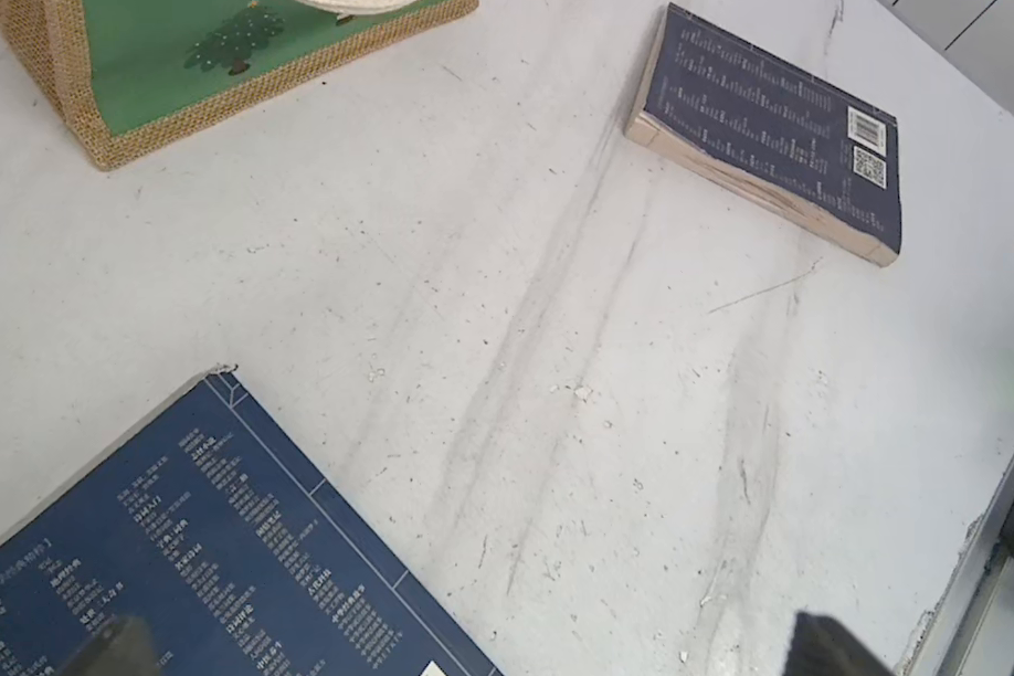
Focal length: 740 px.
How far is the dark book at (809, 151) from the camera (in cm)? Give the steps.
Real size ≈ 18.3 cm
Edge pixels: (645, 67), (899, 197)
Size in pixels = √((899 − 645)² + (197 − 67)²) = 285 px
Depth = focal length × real size ÷ size in pixels = 740 × 18.3 ÷ 285 = 47.5 cm
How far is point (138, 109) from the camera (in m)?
0.362
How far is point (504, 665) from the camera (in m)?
0.301
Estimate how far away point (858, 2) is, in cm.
61.3
